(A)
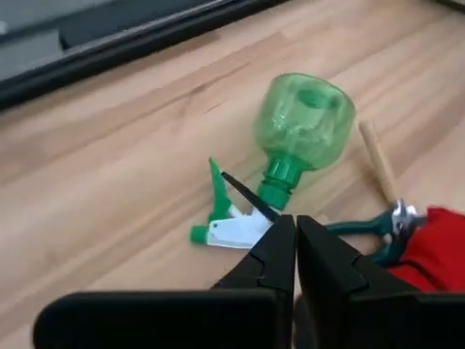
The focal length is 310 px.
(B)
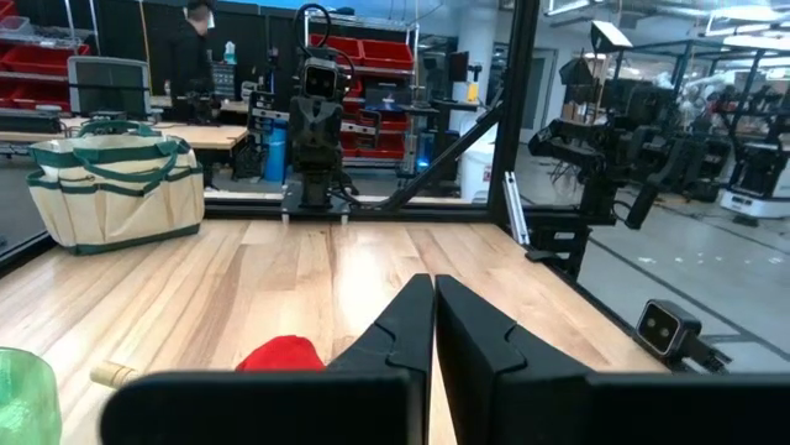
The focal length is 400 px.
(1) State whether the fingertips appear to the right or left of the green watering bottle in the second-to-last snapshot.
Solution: left
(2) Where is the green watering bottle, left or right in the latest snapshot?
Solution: left
